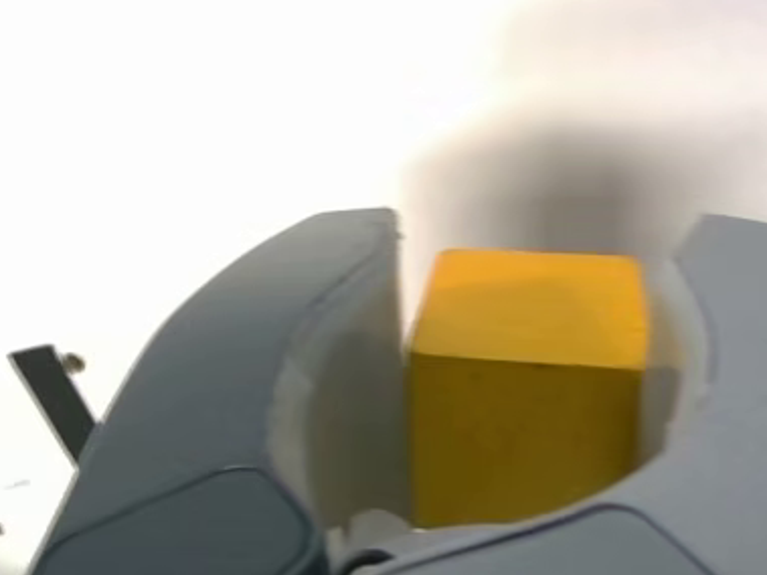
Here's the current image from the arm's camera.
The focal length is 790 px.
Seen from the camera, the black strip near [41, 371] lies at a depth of 294mm.
